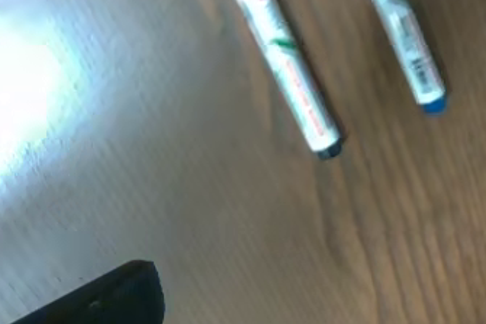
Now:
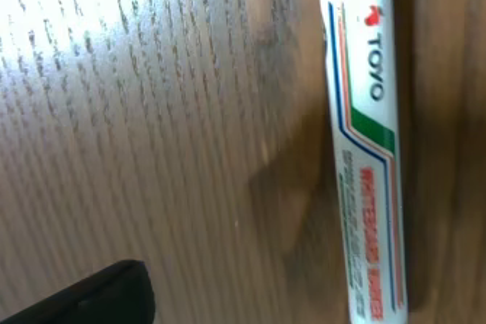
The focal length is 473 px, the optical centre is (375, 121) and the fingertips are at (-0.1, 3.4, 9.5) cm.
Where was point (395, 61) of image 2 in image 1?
[281, 11]
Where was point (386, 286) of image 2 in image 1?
[320, 116]
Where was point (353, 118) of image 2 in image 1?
[271, 42]
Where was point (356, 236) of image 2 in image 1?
[294, 97]
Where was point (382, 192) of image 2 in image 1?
[298, 69]
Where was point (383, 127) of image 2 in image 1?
[285, 40]
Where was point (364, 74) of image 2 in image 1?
[268, 21]
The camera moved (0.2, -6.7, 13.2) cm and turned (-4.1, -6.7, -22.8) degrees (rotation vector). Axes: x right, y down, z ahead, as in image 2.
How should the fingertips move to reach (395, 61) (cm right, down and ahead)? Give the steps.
Same point in image 1: (281, 11)
Lens distortion: small
Without the rotation = (281, 11) rotated by (4.1, 6.7, 22.8) degrees = (392, -41)
Shift in y = -41 - 61 = -102 px
Pixels from centre = -41 - 121 = -162 px
Depth = (focal length * move down - pixels from centre * move ahead) / shift = (473 * (-6.7) - (-162) * 13.2) / (-102) = (-3169.1 - (-2138.4)) / (-102) = -1030.7 / (-102) = 10.1 cm
Right of the camera = (x - centre x) * depth / focal length = (395 - 375) * 10.1 / 473 = 0.4 cm
Down from the camera = (y - centre y) * depth / focal length = (61 - 121) * 10.1 / 473 = -1.3 cm
Offset = (right, down, depth) - fingertips = (0.4, -1.3, 10.1) - (-0.1, 3.4, 9.5) = (0.5, -4.7, 0.6) cm
Would closing now pinch that exact spot? no
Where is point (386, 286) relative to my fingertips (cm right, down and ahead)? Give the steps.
Same point in image 1: (320, 116)
Lens distortion: small
Without the rotation = (320, 116) rotated by (4.1, 6.7, 22.8) degrees = (387, 73)
Shift in y = 73 - 286 = -213 px
Pixels from centre = 73 - 121 = -48 px
Depth = (focal length * move down - pixels from centre * move ahead) / shift = (473 * (-6.7) - (-48) * 13.2) / (-213) = (-3169.1 - (-633.6)) / (-213) = -2535.5 / (-213) = 11.9 cm
Right of the camera = (x - centre x) * depth / focal length = (386 - 375) * 11.9 / 473 = 0.3 cm
Down from the camera = (y - centre y) * depth / focal length = (286 - 121) * 11.9 / 473 = 4.2 cm
Offset = (right, down, depth) - fingertips = (0.3, 4.2, 11.9) - (-0.1, 3.4, 9.5) = (0.4, 0.8, 2.4) cm
Would closing now pinch that exact spot? no
